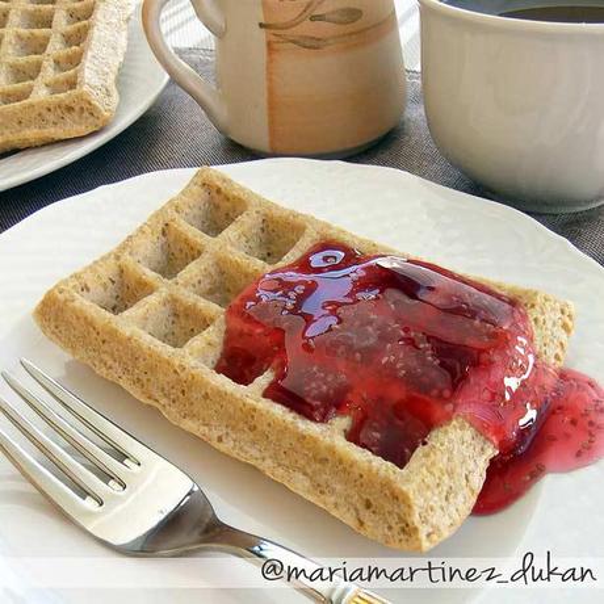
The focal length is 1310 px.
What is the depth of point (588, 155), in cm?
48.3
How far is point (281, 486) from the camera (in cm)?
41.0
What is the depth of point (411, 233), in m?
0.493
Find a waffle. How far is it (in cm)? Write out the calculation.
Location: (181, 353)
Endpoints: (103, 259), (477, 495)
Size in pixels = √((477 - 103)² + (495 - 259)²) = 442 px
True size ≈ 14.5 cm
Distance = focal length · true size / size in pixels = 1310 · 14.5 / 442 = 43.0 cm
